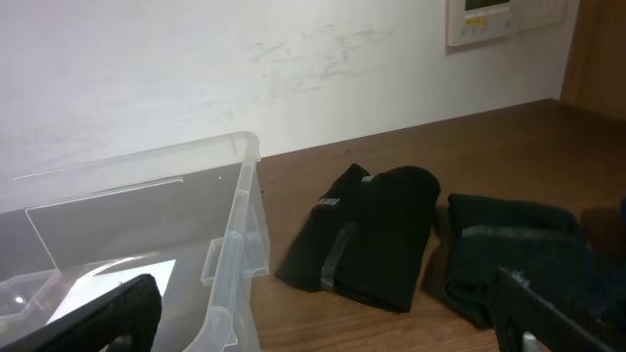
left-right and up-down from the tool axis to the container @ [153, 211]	Left by 193 mm, then down by 130 mm
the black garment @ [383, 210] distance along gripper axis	219 mm
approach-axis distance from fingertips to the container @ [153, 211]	259 mm
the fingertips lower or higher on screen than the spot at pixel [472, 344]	Higher
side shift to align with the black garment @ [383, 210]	Right by 77 mm
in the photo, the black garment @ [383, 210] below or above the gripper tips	Above
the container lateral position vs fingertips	Left by 193 mm
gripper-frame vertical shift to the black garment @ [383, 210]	Down by 103 mm
